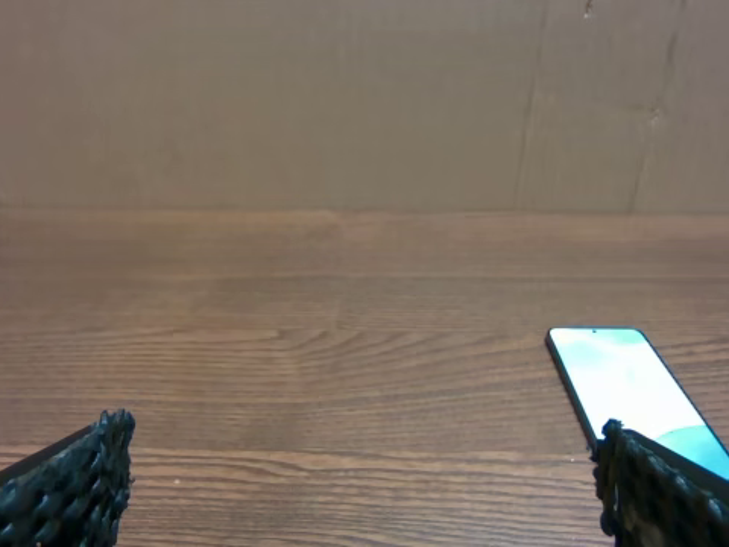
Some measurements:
(1) What is the distance that the fingertips are from the phone seen at x=615, y=374 (centimetres)? Round it. Just the number.
Solution: 31
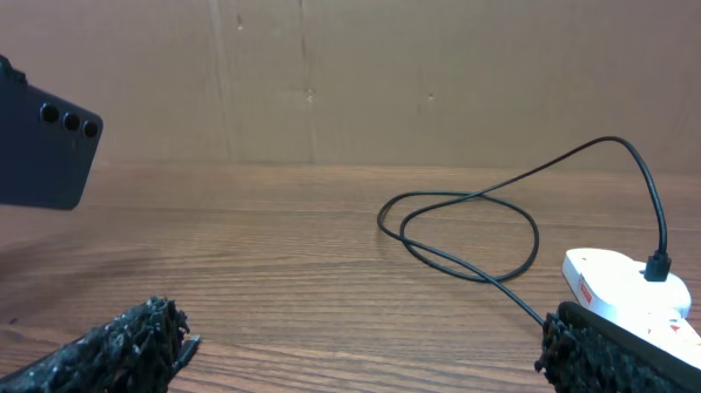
(2) What is the distance that the fingertips are from the phone seen at x=49, y=130 (centimetres)? Round it. Just the number.
Solution: 27
